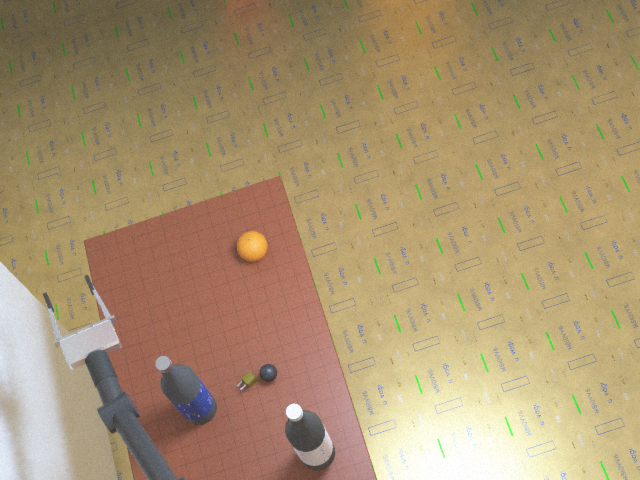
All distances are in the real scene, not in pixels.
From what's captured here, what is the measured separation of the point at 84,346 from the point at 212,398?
1.100 ft

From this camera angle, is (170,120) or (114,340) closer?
(114,340)

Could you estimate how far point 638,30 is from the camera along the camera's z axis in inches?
136.79

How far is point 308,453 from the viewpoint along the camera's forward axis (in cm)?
221.6

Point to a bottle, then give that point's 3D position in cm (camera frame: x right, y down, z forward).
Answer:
(309, 438), at (-2.1, 39.0, 216.0)

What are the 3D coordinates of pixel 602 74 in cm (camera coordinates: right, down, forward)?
(88.0, -51.5, 342.4)

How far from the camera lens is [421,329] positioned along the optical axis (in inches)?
123.86

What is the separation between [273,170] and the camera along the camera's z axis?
3452 millimetres

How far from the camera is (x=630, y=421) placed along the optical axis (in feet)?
9.653

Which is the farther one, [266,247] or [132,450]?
[266,247]

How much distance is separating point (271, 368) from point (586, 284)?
1133 millimetres

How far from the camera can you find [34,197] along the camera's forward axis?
3.543 metres

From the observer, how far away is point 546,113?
3.393 meters

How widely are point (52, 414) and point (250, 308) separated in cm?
58.3

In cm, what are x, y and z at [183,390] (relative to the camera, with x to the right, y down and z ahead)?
(-27.9, 30.7, 224.6)

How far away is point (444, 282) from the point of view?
3199 mm

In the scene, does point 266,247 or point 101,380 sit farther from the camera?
point 266,247

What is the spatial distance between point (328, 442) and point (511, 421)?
2.926 feet
